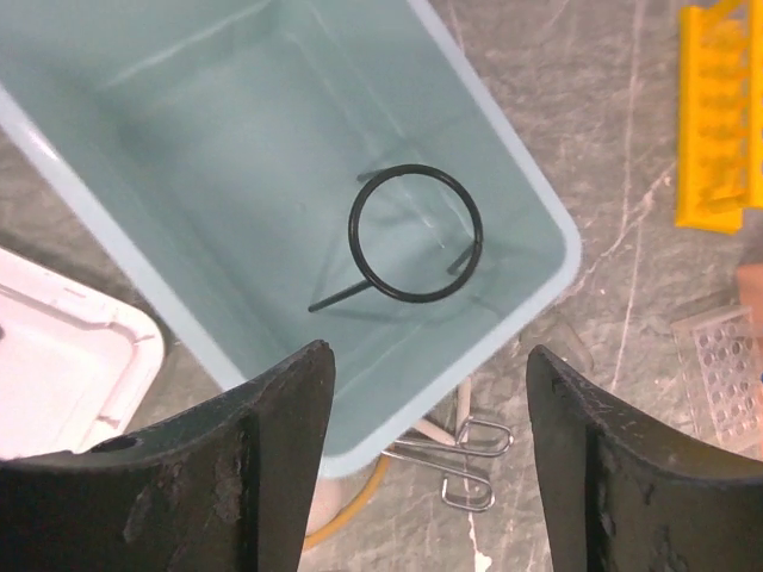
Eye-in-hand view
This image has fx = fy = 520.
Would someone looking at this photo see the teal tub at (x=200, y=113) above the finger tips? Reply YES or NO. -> YES.
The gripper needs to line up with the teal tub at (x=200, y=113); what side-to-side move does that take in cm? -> Left: 18.3 cm.
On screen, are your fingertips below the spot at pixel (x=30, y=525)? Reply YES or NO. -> NO.
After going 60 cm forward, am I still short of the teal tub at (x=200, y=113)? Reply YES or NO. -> NO.
